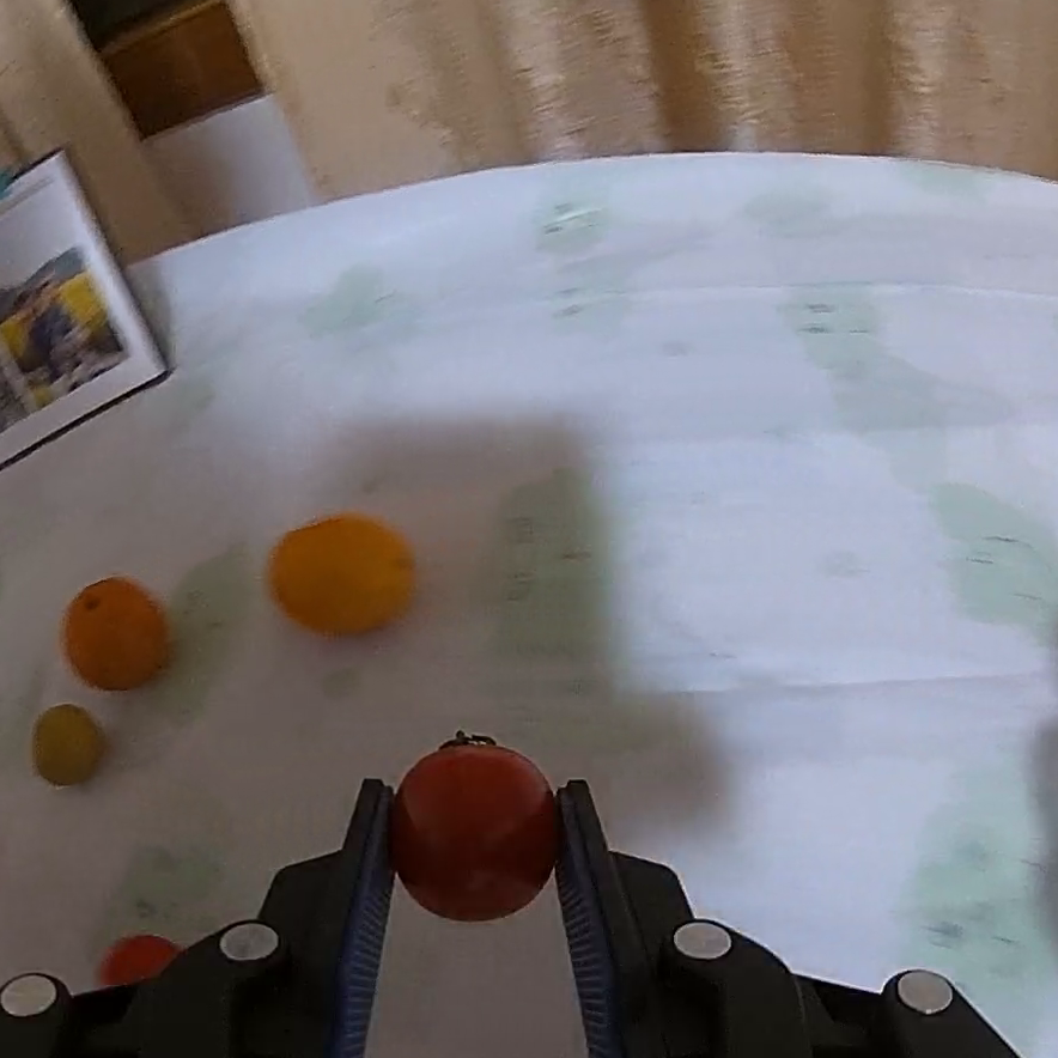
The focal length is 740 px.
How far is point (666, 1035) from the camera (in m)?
0.065
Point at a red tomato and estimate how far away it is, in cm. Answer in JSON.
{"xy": [472, 846], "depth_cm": 10.9}
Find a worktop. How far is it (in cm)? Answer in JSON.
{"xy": [777, 411], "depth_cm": 23.6}
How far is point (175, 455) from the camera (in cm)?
31.0
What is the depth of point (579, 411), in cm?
25.8
